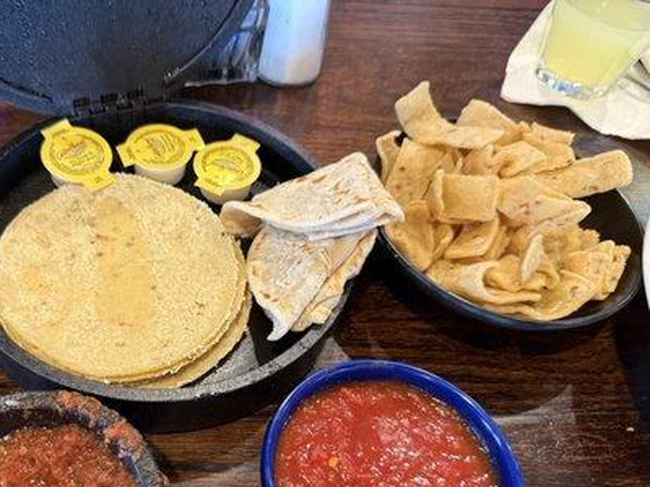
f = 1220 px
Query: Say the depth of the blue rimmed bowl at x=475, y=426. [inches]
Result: I'd say 23.5 inches.
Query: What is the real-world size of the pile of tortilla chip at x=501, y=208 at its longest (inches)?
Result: Somewhere around 6.0 inches.
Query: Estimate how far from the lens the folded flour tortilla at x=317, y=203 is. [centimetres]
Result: About 66.3 centimetres.
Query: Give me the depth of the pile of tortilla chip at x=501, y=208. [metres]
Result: The pile of tortilla chip at x=501, y=208 sits about 0.679 metres away.
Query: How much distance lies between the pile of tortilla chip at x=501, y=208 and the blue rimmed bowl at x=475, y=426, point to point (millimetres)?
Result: Somewhere around 144 millimetres.
